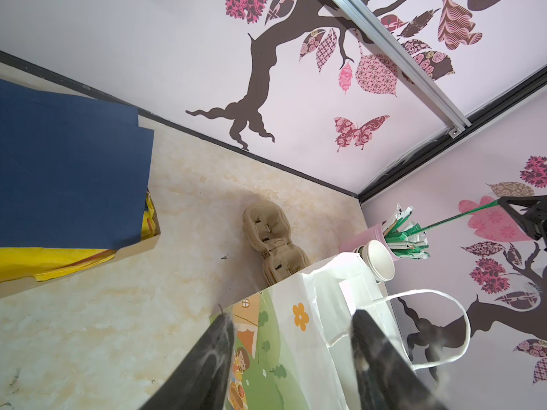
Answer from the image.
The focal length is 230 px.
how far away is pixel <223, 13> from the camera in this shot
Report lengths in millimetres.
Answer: roughly 434 millimetres
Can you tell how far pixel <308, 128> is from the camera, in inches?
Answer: roughly 26.9 inches
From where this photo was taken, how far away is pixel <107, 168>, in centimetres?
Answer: roughly 38.5 centimetres
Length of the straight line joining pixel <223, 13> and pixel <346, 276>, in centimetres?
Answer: roughly 49.5 centimetres
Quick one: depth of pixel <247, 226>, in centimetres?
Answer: roughly 49.5 centimetres
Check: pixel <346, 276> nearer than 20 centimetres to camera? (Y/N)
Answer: N
